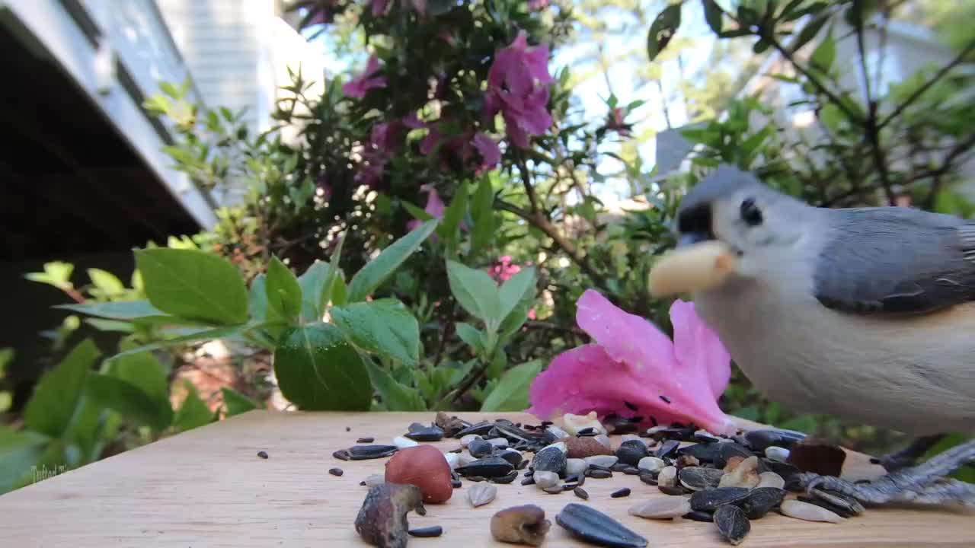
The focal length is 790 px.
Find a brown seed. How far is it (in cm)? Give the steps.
Position in the image: (422, 472)
Edge pixels: (393, 457), (452, 489)
Span in pixels = √((452 − 393)² + (489 − 457)²) = 67 px
True span ≈ 1.0 cm
Distance = focal length × true span / span in pixels = 790 × 1.0 / 67 = 11.8 cm
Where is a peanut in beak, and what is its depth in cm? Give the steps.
Position in the image: (692, 269)
Edge pixels: (648, 283), (734, 256)
Span in pixels = √((734 − 648)² + (283 − 256)²) = 90 px
True span ≈ 1.3 cm
Distance = focal length × true span / span in pixels = 790 × 1.3 / 90 = 11.4 cm
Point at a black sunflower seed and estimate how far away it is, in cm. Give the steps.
Position in the image: (597, 527)
Edge pixels: (557, 513), (646, 545)
Span in pixels = √((646 − 557)² + (545 − 513)²) = 95 px
True span ≈ 1.2 cm
Distance = focal length × true span / span in pixels = 790 × 1.2 / 95 = 10.0 cm
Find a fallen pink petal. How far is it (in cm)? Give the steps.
Position in the image: (637, 370)
Edge pixels: (535, 377), (730, 371)
Span in pixels = √((730 − 535)² + (377 − 371)²) = 195 px
True span ≈ 4.3 cm
Distance = focal length × true span / span in pixels = 790 × 4.3 / 195 = 17.4 cm
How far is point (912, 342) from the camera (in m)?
0.119
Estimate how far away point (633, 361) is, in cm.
17.0
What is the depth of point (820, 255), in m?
0.124
